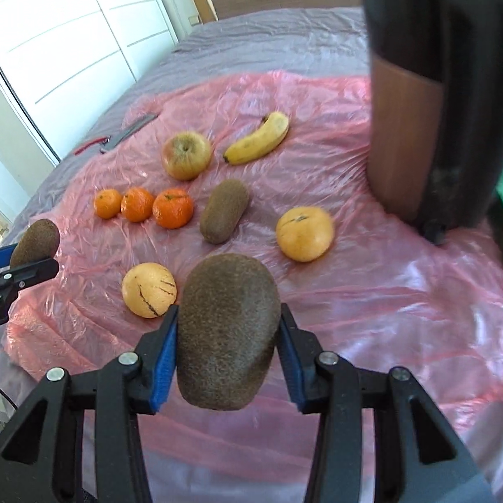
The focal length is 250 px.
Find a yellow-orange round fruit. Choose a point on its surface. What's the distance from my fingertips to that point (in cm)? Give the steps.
Where the fingertips would meet: at (229, 314), depth ~ 12.9 cm
Yellow-orange round fruit: at (304, 232), depth ~ 20.0 cm
Forward = object depth - fingertip depth = 20.0 - 12.9 = 7.1 cm
Right of the fingertips ~ 6.2 cm
Down from the fingertips ~ -4.6 cm
Total distance = sqrt(forward**2 + right**2 + down**2) = sqrt(7.1**2 + 6.2**2 + (-4.6)**2) = 10.5 cm
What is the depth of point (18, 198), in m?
1.151
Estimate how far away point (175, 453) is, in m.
0.131
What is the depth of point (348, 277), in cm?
17.9
